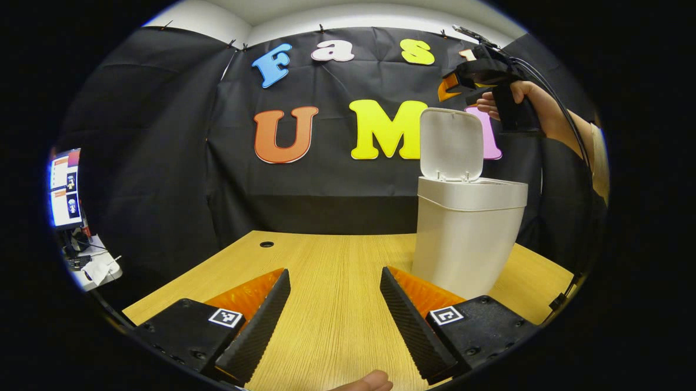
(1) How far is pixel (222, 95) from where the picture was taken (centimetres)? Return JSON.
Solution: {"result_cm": 63}
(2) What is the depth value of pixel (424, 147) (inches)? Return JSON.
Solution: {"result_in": 15}
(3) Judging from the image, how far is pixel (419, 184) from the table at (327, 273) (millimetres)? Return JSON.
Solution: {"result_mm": 318}
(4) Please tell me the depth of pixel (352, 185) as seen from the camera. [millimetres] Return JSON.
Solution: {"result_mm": 712}
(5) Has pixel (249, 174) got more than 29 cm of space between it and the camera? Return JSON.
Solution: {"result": true}
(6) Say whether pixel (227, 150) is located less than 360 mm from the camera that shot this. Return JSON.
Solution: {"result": false}
